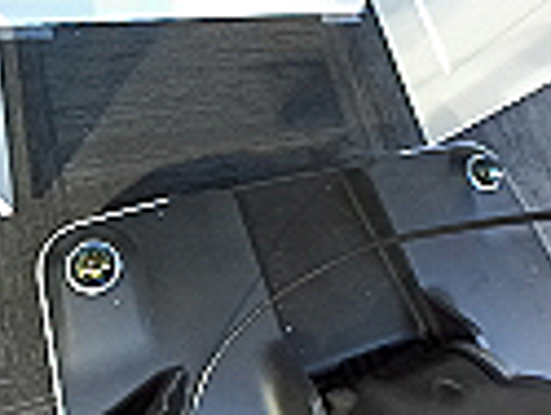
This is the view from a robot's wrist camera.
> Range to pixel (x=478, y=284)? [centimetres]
54.5 cm
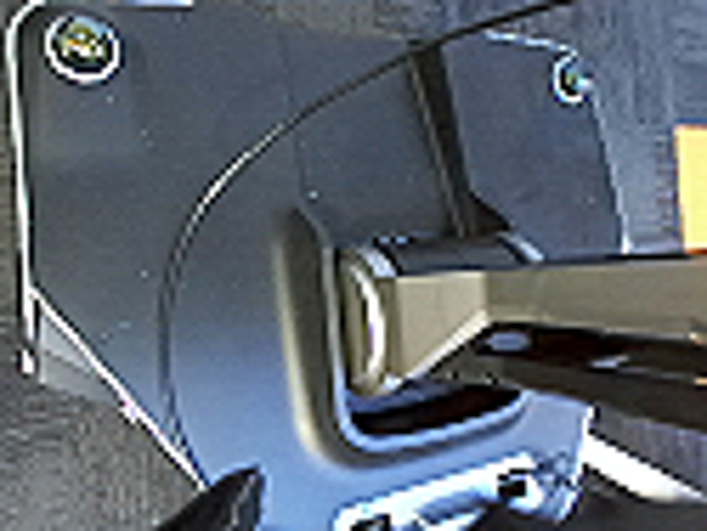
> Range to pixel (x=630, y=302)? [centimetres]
23.6 cm
